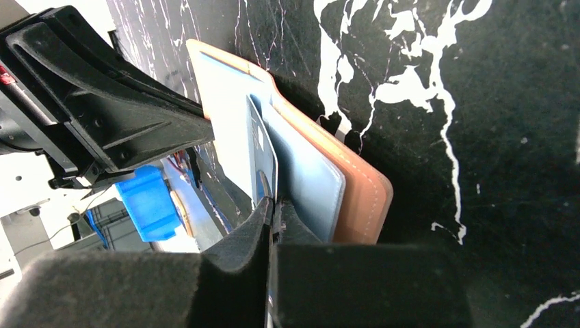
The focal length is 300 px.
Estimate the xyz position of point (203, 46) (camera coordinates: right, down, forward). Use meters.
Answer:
(-0.051, -0.071, 0.173)

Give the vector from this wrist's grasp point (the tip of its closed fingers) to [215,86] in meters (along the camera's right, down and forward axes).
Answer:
(-0.037, -0.065, 0.026)

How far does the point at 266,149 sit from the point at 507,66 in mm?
97

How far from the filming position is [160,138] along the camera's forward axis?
8.49 inches

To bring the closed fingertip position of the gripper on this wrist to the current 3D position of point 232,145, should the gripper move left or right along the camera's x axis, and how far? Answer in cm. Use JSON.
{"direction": "left", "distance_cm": 2.9}

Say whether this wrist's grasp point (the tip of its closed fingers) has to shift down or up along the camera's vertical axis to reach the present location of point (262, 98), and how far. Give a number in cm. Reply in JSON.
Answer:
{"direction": "up", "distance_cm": 5.0}

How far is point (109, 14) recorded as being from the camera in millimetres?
566

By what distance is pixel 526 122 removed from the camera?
0.06 meters

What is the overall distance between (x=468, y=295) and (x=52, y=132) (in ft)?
0.77

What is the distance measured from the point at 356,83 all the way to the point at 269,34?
0.05m

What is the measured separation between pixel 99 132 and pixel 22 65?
53 millimetres

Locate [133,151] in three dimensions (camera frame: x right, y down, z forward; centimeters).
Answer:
(-11.7, -1.2, 22.1)

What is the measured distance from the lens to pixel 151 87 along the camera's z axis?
0.664 ft

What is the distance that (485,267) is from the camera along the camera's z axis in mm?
83

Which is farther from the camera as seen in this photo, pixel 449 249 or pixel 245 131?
pixel 245 131

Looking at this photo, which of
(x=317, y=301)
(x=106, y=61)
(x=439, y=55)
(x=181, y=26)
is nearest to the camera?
(x=317, y=301)

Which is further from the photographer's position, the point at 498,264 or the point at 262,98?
the point at 262,98

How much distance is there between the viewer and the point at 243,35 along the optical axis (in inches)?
5.82

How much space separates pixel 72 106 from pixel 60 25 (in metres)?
0.05

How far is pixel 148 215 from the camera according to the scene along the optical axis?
821 millimetres

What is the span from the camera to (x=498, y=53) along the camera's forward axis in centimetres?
6.1

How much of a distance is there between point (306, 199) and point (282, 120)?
0.04 metres

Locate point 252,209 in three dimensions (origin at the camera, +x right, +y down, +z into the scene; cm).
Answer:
(-3.3, 3.6, 25.1)

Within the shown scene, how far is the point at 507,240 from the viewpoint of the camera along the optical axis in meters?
0.07

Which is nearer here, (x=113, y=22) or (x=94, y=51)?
(x=94, y=51)

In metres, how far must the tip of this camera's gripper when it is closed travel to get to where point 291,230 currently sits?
0.05

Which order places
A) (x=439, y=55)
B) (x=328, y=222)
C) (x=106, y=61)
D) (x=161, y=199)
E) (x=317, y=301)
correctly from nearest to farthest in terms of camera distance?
(x=317, y=301)
(x=439, y=55)
(x=328, y=222)
(x=106, y=61)
(x=161, y=199)
